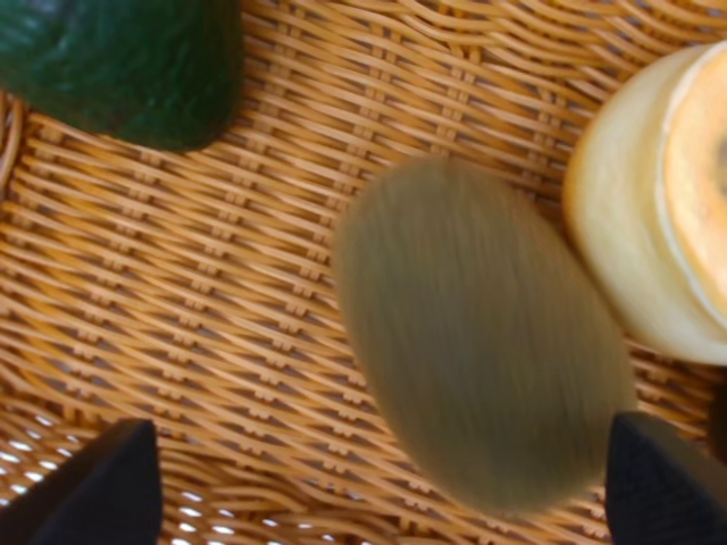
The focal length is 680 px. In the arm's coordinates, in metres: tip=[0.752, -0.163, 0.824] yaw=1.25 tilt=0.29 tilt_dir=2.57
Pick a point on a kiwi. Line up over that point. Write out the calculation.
Kiwi: at (489, 345)
Spot straight below the gripper: (359, 363)
Offset right in the image ≈ 0.021 m
Offset up in the image ≈ 0.016 m
Image right, in the arm's axes = (cos(yaw), sin(yaw)) = (cos(1.25), sin(1.25)) = (0.315, 0.949)
Image up, in the arm's axes = (-sin(yaw), cos(yaw)) = (-0.949, 0.315)
Move = offset right * image right + offset up * image up = 0.021 * (0.315, 0.949) + 0.016 * (-0.949, 0.315) = (-0.009, 0.025) m
Target = tip + move = (0.752, -0.163) + (-0.009, 0.025) = (0.743, -0.138) m
Length of the move = sqrt((-0.009)^2 + 0.025^2) = 0.027 m
Lined up already (within 0.02 m)? 0.027 >= 0.02, so no
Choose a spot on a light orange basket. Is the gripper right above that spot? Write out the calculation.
Light orange basket: at (167, 298)
Spot straight below the gripper: (359, 363)
Offset right in the image ≈ -0.052 m
Offset up in the image ≈ 0.019 m
Image right, in the arm's axes = (cos(yaw), sin(yaw)) = (cos(1.25), sin(1.25)) = (0.315, 0.949)
Image up, in the arm's axes = (-sin(yaw), cos(yaw)) = (-0.949, 0.315)
Move = offset right * image right + offset up * image up = -0.052 * (0.315, 0.949) + 0.019 * (-0.949, 0.315) = (-0.034, -0.043) m
Target = tip + move = (0.752, -0.163) + (-0.034, -0.043) = (0.718, -0.206) m
Length of the move = sqrt((-0.034)^2 + (-0.043)^2) = 0.055 m
Lined up (within 0.02 m)? 0.055 >= 0.02, so no
